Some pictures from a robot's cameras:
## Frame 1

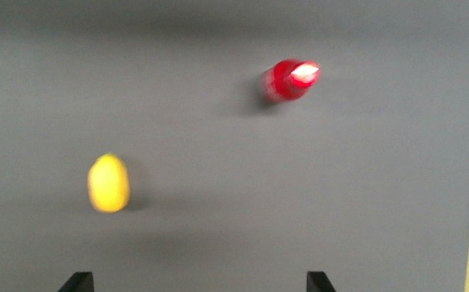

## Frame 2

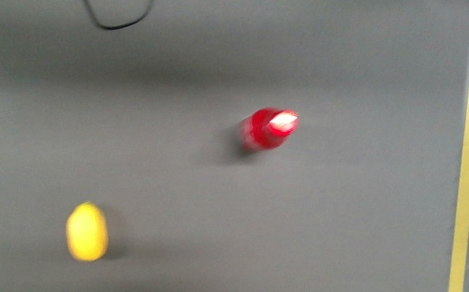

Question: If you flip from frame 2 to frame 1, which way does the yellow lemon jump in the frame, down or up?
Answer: Up

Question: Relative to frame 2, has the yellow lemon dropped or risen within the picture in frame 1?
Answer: Risen

